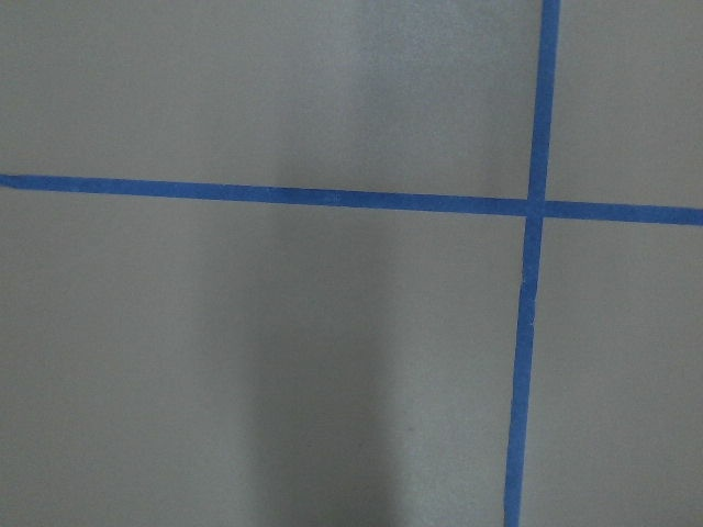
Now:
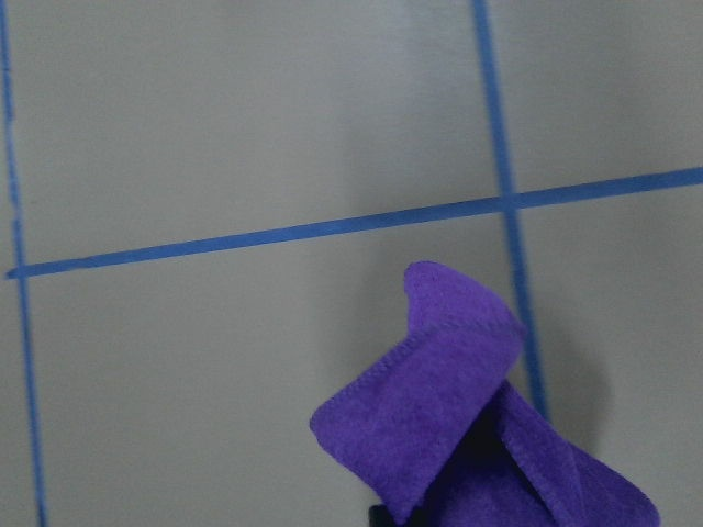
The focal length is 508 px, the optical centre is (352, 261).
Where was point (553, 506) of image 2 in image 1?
out of view
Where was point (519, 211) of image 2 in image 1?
[543, 219]
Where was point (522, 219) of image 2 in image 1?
[543, 228]
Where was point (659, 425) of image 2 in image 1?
[630, 462]
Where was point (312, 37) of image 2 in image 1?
out of view
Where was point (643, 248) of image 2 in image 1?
[658, 285]
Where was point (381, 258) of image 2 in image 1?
[384, 240]
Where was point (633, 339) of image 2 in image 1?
[626, 375]
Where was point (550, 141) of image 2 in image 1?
[593, 152]
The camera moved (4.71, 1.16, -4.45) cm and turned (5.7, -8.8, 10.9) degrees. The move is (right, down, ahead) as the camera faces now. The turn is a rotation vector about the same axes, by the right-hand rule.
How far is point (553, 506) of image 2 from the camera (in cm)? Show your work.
Match in image 1: out of view, so can't triangulate
Estimated depth ≈ 19.8 cm
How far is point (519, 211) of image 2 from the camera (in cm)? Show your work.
Match in image 1: (543, 219)
Lens distortion: small
With the camera's turn undone = (543, 219) rotated by (-5.7, 8.8, -10.9) degrees = (628, 223)
Parallax in x = 628 - 519 = 109 px
Pixels from centre = 628 - 352 = 276 px
Depth = (focal length × move right - pixels from centre × move ahead) / parallax = (508 × 4.71 - 276 × (-4.45)) / 109 = (2392.68 - (-1228.2)) / 109 = 3620.88 / 109 = 33.2 cm
